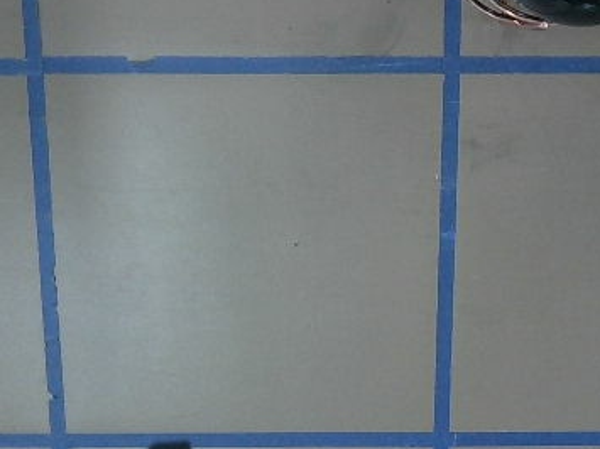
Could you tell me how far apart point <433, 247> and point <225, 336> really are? About 14.1 cm.
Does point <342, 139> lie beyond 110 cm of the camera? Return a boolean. False
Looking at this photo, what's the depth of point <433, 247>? Close to 47.5 cm.
